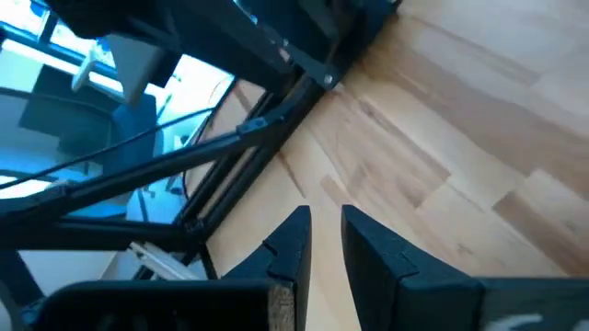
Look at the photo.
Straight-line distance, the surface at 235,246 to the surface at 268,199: 87 mm.
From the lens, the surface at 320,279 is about 319 mm away.
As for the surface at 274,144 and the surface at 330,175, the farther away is the surface at 274,144.
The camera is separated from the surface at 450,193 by 256 mm.
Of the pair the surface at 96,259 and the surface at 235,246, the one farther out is the surface at 96,259.
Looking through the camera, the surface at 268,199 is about 397 mm away.
